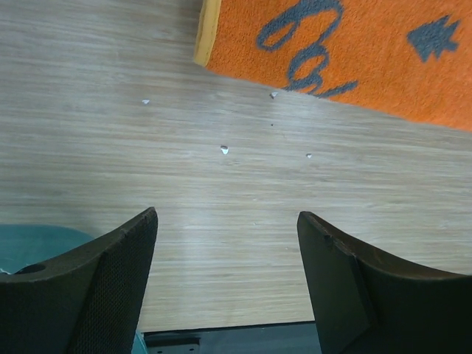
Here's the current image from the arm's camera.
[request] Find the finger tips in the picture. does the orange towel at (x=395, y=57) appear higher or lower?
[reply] higher
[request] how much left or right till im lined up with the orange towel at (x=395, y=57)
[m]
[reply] 0.102 meters right
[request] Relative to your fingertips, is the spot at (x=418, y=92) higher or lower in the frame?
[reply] higher
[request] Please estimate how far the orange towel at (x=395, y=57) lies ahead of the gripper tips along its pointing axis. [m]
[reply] 0.087 meters
